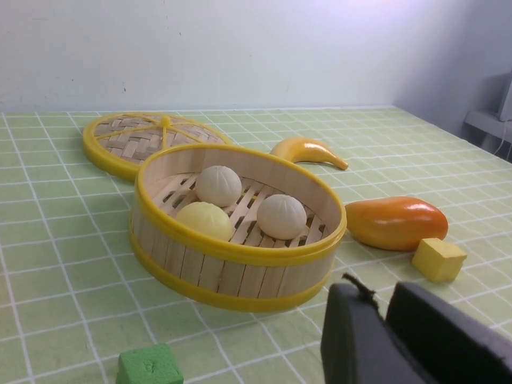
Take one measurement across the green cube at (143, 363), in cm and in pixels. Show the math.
Physical size ≈ 3.8 cm
Endpoints: (118, 363), (176, 363)
Apparent size = 176 − 118 = 58 px
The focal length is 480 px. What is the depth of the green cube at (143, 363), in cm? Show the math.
Distance from the camera = focal length × physical size / apparent size = 480 × 3.8 / 58 = 31.4 cm
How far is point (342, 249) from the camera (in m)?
0.554
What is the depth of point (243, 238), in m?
0.481
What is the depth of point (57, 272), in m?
0.435
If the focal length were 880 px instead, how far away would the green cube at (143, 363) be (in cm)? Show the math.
Distance from the camera = focal length × physical size / apparent size = 880 × 3.8 / 58 = 57.7 cm
